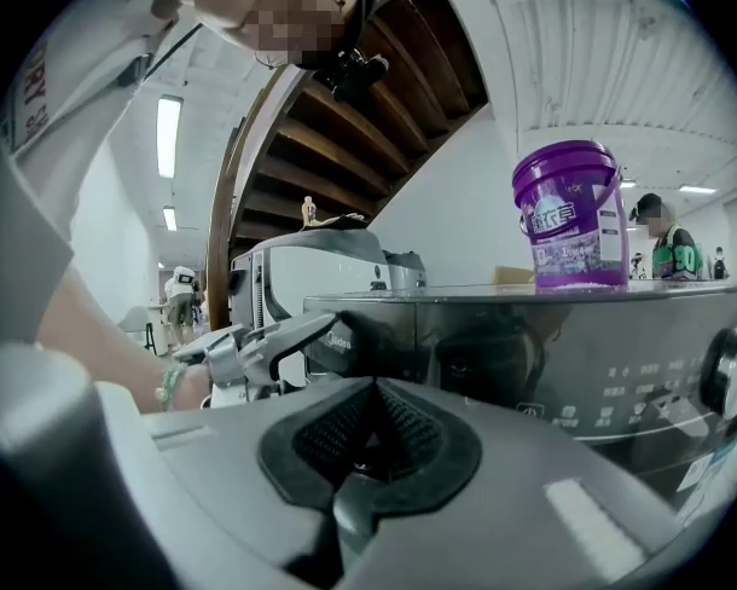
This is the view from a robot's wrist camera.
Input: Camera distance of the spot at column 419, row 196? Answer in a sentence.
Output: The distance from the camera to the spot at column 419, row 196 is 152.3 centimeters.
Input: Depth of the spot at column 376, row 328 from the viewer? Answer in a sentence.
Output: Relative to the camera, the spot at column 376, row 328 sits at a depth of 16.5 centimeters.
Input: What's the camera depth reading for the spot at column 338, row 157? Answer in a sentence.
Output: The spot at column 338, row 157 has a depth from the camera of 112.2 centimeters.
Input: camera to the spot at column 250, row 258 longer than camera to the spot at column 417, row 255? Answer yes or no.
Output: No
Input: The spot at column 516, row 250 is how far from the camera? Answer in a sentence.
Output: The z-distance from the camera to the spot at column 516, row 250 is 113.9 centimeters.
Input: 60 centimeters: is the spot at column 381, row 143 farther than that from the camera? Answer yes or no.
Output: Yes
